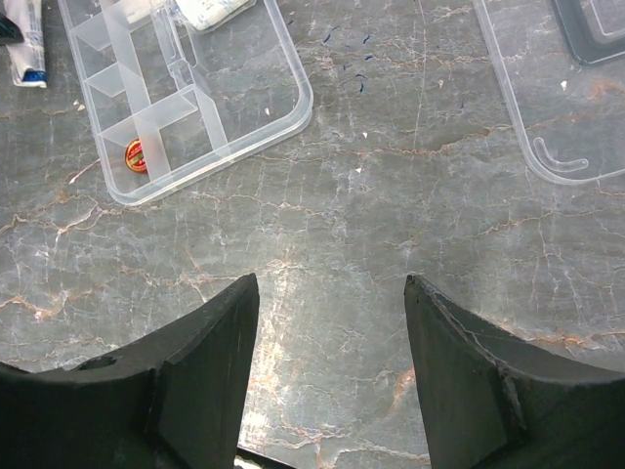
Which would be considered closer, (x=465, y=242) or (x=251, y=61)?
(x=465, y=242)

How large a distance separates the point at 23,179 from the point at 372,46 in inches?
11.66

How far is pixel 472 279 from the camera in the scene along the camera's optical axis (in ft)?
0.81

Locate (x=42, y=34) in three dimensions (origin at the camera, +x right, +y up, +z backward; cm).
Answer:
(-22.6, 16.7, -36.4)

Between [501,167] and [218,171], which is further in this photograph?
[218,171]

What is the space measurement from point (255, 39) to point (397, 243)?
7.13 inches

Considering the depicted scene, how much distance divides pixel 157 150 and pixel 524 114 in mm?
246

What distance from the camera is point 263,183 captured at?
0.960 ft

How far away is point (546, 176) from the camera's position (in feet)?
0.79

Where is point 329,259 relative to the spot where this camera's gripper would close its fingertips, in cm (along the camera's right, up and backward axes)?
(0.5, 0.1, -12.3)

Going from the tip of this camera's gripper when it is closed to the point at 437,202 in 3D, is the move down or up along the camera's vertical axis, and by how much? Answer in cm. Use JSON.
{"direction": "up", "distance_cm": 3.7}

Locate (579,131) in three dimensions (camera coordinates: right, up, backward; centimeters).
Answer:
(15.7, 6.1, -23.9)

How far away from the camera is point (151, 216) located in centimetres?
31.5

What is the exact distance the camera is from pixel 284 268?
0.28 m

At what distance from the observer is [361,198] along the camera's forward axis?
271 millimetres

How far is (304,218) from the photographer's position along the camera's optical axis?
28.1 centimetres

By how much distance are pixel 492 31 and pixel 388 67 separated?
68mm

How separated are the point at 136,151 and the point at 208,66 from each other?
82mm

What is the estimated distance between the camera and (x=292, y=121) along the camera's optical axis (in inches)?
11.01

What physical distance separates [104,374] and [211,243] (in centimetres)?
23.7

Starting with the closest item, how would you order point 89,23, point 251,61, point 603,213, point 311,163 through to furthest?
1. point 603,213
2. point 311,163
3. point 251,61
4. point 89,23

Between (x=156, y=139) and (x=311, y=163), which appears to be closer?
(x=311, y=163)

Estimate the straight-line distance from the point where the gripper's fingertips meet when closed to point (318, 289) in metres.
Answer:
0.12

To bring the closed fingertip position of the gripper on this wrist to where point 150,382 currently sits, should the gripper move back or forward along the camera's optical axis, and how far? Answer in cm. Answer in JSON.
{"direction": "back", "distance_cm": 8.5}

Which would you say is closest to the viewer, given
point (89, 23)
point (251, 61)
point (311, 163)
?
point (311, 163)

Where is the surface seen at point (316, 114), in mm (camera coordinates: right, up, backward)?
(3, 81, -288)

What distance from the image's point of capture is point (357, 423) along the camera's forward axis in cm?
25.5
